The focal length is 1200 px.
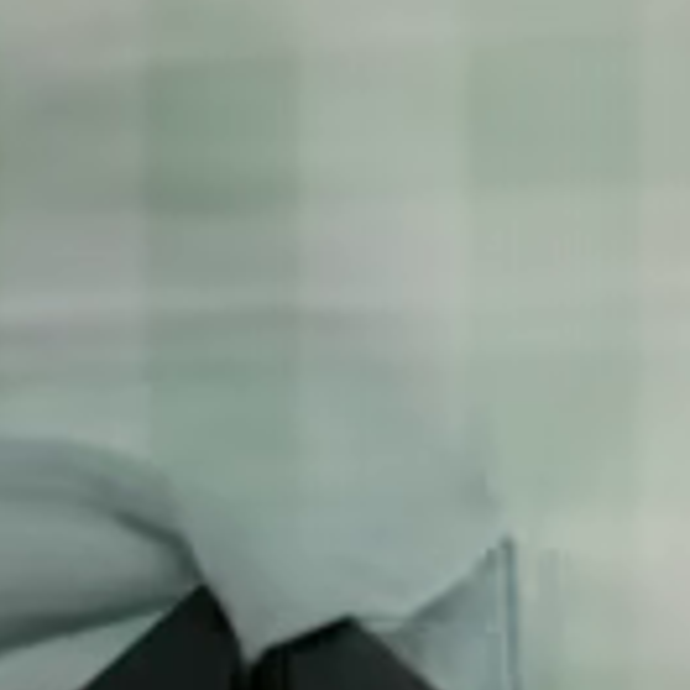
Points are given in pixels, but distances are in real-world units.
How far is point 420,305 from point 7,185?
0.110 metres

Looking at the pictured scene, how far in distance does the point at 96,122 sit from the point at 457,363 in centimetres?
10.8

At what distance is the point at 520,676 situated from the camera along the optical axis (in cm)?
29.0

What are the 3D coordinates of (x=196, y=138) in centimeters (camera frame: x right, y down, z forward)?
(-3.7, -5.1, 29.5)

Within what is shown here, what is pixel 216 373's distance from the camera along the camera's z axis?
0.297 meters

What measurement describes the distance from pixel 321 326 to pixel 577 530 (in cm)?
7.8

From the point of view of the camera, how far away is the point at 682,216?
282mm

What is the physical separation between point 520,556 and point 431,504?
2.4 cm

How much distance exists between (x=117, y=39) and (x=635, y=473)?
16.4 centimetres

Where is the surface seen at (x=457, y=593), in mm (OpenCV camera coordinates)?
(27, 59, 289)

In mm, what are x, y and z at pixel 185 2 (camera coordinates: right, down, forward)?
(-39, -84, 294)

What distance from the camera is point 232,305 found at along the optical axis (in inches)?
11.64

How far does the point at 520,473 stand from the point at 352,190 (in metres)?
0.079

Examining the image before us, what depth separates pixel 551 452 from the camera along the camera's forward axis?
28.9cm

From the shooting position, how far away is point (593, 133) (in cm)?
28.4

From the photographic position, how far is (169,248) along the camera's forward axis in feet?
0.975

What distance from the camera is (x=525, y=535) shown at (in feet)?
0.950

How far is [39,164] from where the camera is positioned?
30.0 cm
